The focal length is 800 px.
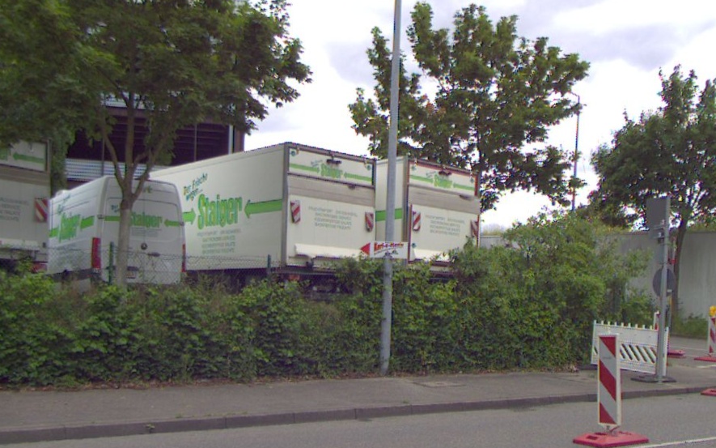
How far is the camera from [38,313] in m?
11.7

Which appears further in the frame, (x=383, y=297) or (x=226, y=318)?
(x=383, y=297)

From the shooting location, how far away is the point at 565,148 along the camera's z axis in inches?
850

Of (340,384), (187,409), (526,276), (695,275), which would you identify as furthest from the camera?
(695,275)

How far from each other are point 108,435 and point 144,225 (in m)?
7.94

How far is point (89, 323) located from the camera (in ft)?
39.1

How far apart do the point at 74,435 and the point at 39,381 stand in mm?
3347

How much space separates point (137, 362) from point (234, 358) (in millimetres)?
1675

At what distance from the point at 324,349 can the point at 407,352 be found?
196 centimetres

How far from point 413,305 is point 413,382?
2.86 meters

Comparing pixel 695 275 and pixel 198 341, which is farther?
pixel 695 275

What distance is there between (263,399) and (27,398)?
9.75 ft

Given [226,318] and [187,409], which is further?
[226,318]

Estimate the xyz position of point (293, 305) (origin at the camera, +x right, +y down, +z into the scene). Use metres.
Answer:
(-1.14, 1.39, 13.90)

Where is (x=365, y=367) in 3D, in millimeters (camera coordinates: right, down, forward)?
(121, 2568, 14692)

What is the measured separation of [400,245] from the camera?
15.1 meters

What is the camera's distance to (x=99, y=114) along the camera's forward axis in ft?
45.1

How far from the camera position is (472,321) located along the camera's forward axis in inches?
654

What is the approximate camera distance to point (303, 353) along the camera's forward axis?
14.2 metres

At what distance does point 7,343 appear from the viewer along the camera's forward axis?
11438 mm

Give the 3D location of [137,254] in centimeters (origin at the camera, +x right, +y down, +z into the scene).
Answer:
(-437, 59, 1568)

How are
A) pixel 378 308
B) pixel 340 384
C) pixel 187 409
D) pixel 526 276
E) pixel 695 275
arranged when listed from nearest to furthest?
pixel 187 409
pixel 340 384
pixel 378 308
pixel 526 276
pixel 695 275

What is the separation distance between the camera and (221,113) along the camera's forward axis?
13.8 metres
